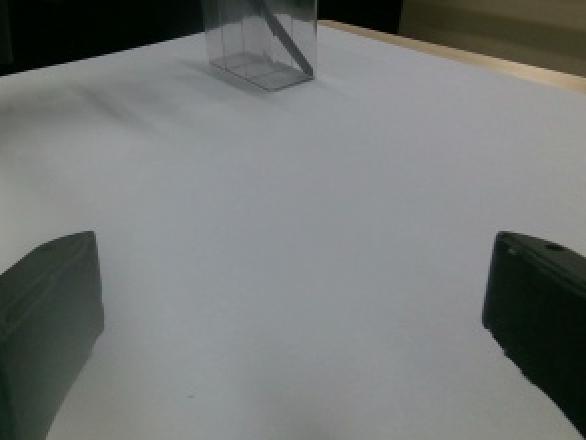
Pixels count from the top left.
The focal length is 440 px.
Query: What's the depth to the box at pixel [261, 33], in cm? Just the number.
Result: 38.7
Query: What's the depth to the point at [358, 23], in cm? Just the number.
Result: 128.3
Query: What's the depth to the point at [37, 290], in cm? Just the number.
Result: 6.7
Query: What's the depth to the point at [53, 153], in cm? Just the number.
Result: 33.3
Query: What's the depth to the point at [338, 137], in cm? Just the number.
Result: 33.8
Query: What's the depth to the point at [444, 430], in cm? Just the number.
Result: 15.7
